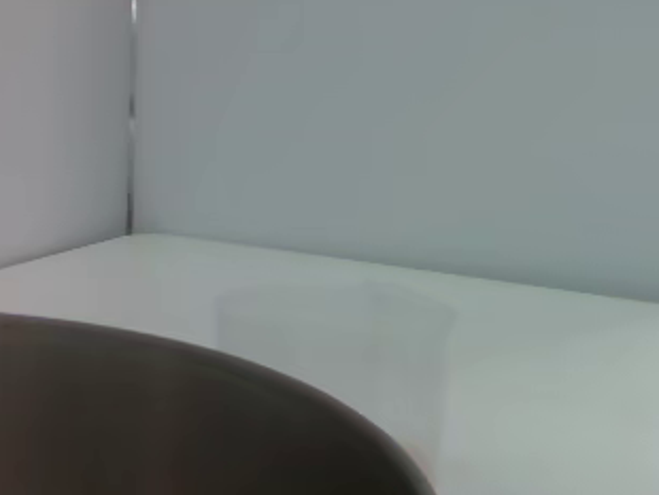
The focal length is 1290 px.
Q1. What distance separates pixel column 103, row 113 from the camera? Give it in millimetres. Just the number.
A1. 838

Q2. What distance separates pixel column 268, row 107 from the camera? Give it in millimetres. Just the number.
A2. 839

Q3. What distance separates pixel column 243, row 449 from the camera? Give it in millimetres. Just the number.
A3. 322

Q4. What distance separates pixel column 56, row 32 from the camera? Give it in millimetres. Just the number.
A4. 779

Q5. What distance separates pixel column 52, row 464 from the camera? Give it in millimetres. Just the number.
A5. 339

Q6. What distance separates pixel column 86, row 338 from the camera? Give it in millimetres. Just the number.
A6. 349

